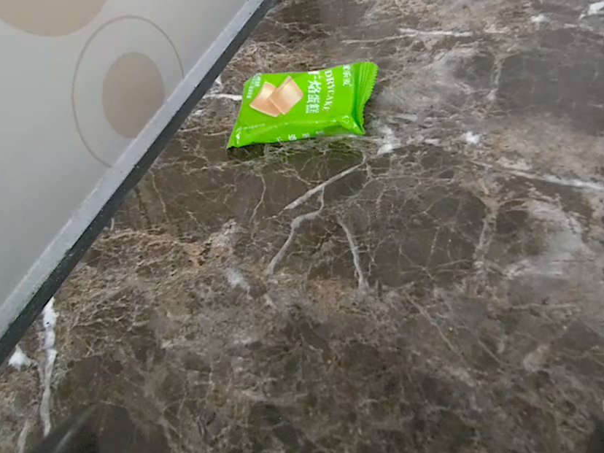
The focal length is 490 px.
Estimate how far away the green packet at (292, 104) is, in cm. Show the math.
True span ~ 7.5 cm
Edge pixels: (240, 109), (369, 97)
Span in the image = sqrt((369 - 240)**2 + (109 - 97)**2) = 130 px
Depth = focal length * true span / span in the image = 490 * 7.5 / 130 = 28.3 cm
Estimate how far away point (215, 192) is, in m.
0.258
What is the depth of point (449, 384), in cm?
17.7
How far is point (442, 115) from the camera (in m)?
0.265
